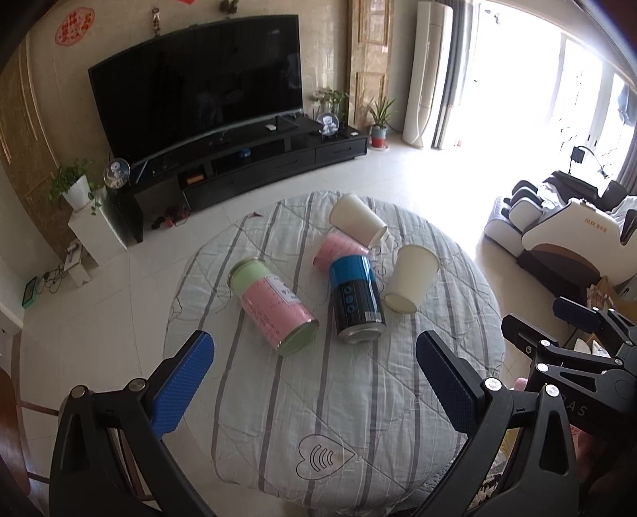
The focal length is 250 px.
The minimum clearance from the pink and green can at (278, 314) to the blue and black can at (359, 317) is 25 millimetres.
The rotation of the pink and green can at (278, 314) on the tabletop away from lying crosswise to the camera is 48°.
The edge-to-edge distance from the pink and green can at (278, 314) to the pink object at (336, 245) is 71 millimetres.
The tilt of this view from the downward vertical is 39°.
